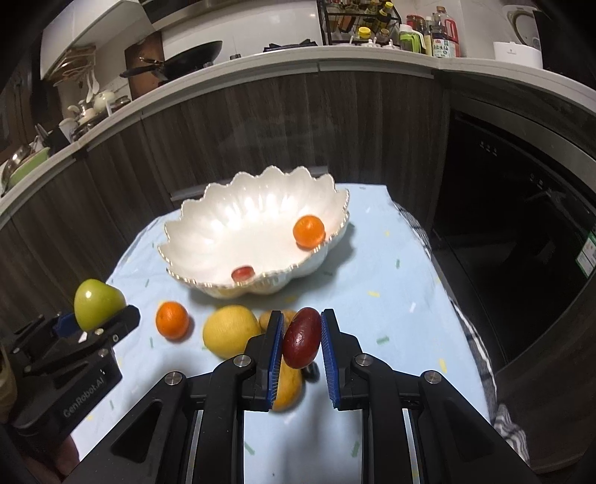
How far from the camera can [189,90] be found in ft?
1.59

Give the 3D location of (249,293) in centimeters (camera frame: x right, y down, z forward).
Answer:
(-6.6, 4.6, 28.2)

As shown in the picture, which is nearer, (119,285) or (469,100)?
(119,285)

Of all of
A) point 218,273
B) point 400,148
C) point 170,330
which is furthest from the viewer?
point 400,148

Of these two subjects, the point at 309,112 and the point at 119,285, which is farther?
the point at 309,112

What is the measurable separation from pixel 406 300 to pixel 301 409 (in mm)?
163

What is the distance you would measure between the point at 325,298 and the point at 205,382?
0.21 meters

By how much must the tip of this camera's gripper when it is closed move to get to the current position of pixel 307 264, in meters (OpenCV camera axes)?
(0.005, -0.029, 0.112)

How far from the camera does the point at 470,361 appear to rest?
167 mm

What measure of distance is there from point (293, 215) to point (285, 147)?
360 mm

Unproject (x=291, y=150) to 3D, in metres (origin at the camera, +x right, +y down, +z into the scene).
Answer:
(-0.031, -0.325, 0.645)

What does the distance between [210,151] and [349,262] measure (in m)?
0.59

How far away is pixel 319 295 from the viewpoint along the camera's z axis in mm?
268

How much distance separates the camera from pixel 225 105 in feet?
1.75

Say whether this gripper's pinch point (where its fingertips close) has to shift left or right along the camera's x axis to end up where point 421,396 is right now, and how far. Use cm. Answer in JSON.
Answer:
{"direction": "right", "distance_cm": 3.7}

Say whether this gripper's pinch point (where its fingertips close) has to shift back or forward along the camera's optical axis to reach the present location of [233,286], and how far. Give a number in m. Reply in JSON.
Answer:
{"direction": "forward", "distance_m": 0.094}

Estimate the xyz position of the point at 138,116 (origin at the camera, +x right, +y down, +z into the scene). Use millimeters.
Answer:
(-542, -467, 507)

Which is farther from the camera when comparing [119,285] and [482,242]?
[482,242]

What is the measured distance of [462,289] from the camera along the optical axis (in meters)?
0.61

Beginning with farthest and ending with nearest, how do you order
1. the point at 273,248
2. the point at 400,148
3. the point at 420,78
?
the point at 400,148
the point at 420,78
the point at 273,248

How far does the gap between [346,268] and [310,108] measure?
51.0 centimetres

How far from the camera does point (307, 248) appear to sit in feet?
1.05

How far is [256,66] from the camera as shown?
44.4cm

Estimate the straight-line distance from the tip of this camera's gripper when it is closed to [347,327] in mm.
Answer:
120

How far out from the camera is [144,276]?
1.077 feet

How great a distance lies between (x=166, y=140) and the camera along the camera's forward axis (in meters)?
0.59

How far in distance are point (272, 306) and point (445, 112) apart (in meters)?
0.73
